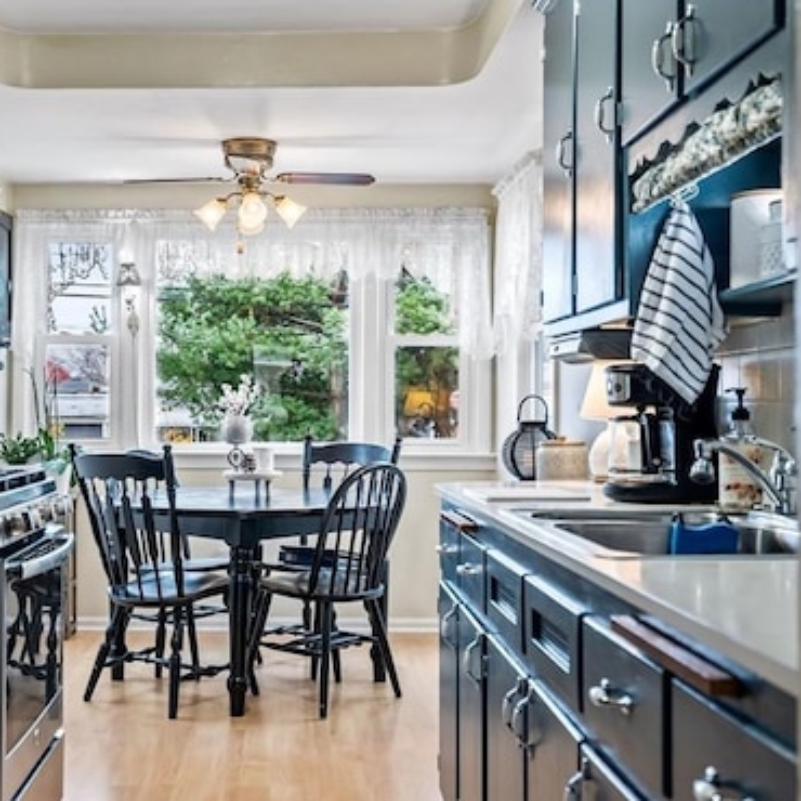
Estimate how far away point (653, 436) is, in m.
2.56
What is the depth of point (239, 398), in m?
5.30
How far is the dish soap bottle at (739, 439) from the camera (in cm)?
218.9
